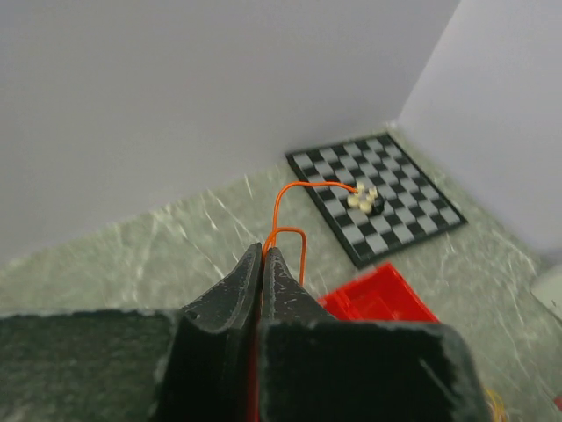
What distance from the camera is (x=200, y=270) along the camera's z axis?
23.96 inches

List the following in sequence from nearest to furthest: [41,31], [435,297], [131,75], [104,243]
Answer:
[41,31], [131,75], [104,243], [435,297]

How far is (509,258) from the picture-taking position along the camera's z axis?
2.462ft

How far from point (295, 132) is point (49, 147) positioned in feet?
1.53

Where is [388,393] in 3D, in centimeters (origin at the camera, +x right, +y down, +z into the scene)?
(0.9, 1.6, 3.0)

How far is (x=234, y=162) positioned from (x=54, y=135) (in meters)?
0.33

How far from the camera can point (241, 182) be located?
75.2cm

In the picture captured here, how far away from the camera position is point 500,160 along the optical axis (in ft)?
2.63

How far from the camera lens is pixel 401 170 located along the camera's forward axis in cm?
83.6

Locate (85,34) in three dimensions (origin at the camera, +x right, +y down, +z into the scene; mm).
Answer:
(-229, -210, 400)

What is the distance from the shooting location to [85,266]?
57.6 cm

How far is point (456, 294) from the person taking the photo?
2.196ft

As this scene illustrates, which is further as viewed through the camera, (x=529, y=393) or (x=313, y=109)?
(x=313, y=109)

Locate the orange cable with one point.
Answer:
(296, 184)

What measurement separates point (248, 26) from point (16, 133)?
34.8cm

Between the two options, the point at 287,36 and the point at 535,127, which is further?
the point at 535,127

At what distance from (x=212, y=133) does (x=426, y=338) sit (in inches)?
24.73

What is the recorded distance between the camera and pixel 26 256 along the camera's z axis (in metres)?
0.57
